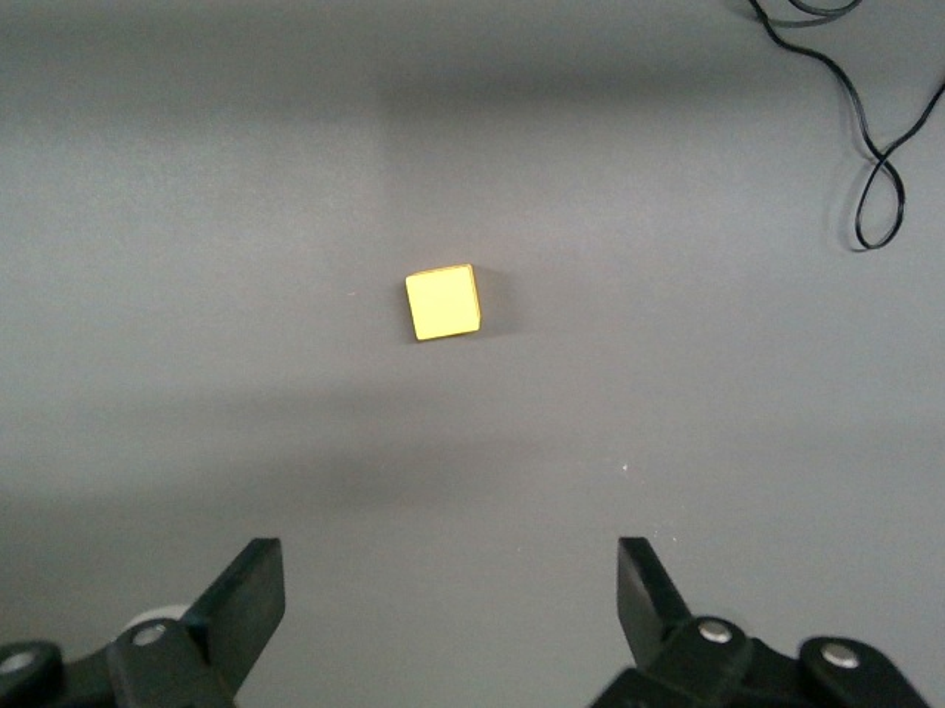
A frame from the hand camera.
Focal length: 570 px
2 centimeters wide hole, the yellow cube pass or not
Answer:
no
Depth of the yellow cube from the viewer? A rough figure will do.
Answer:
44 centimeters
